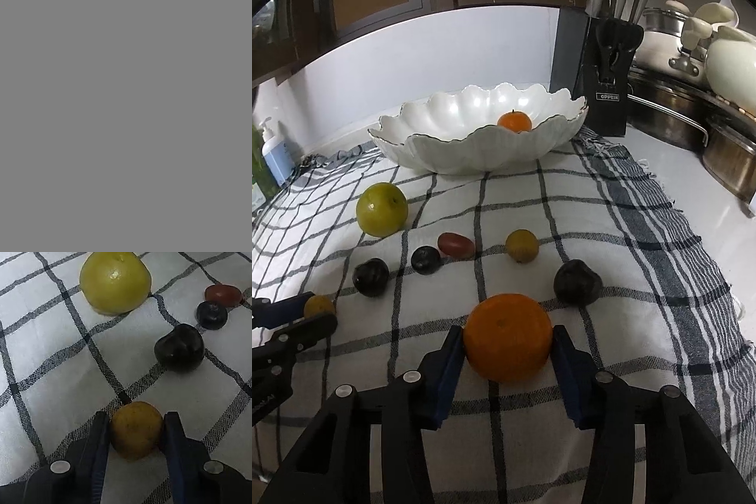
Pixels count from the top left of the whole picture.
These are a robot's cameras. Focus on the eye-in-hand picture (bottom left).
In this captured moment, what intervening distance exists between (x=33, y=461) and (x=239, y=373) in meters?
0.13

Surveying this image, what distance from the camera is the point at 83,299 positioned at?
7.55 inches

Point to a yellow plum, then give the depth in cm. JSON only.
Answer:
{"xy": [137, 430], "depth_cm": 11.0}

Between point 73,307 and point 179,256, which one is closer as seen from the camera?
point 73,307

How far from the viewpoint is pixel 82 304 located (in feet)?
0.62

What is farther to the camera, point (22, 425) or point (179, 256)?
point (179, 256)

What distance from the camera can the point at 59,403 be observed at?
0.14 m

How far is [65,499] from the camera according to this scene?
0.07 meters

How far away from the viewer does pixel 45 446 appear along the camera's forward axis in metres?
0.13

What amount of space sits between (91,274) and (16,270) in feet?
0.40

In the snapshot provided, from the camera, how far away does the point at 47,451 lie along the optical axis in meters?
0.13

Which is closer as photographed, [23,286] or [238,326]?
[238,326]

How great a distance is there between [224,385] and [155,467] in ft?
0.20

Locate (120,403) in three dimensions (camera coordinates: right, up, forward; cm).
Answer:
(-0.3, -1.4, 14.3)

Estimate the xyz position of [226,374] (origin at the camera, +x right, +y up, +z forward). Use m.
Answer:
(0.061, 0.001, 0.148)

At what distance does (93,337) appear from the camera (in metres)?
0.17

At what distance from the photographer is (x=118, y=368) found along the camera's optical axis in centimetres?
15.5
